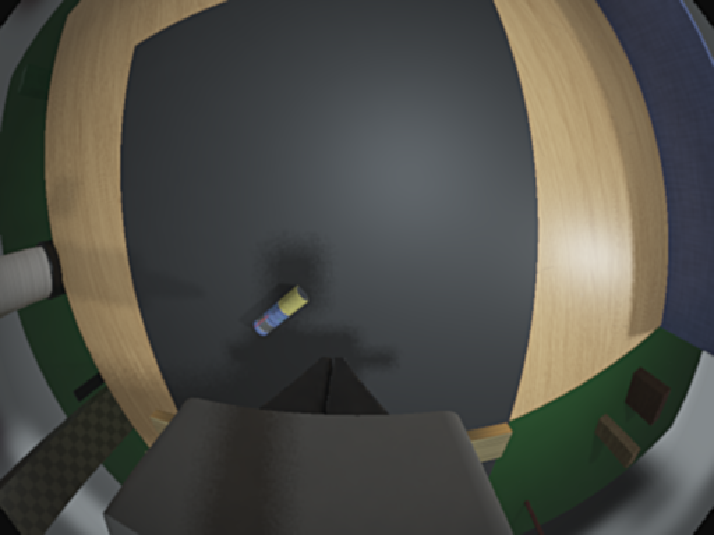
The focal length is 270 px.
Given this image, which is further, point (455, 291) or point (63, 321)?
point (63, 321)

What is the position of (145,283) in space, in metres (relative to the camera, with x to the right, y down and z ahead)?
(-0.215, 0.016, 0.212)

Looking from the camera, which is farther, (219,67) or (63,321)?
(63,321)

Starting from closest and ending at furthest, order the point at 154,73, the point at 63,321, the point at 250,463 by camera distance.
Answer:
the point at 250,463
the point at 154,73
the point at 63,321

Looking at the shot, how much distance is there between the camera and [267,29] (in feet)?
0.528

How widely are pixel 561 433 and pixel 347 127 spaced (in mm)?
2428

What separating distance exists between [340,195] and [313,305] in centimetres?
8.9

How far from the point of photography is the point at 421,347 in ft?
0.712

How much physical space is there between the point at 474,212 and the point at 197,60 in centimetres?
28.8

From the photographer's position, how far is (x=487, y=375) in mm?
223

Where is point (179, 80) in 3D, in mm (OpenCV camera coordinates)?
(-170, -179, 170)

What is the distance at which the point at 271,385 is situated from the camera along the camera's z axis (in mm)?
229

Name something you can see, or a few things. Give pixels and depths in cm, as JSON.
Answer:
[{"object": "battery", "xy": [280, 311], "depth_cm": 19.8}]

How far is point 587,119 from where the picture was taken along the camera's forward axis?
16.7cm

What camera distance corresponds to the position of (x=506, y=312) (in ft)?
0.686

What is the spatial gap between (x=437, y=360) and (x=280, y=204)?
7.29 inches

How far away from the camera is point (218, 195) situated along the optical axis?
19.4cm

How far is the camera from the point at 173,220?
19.9cm
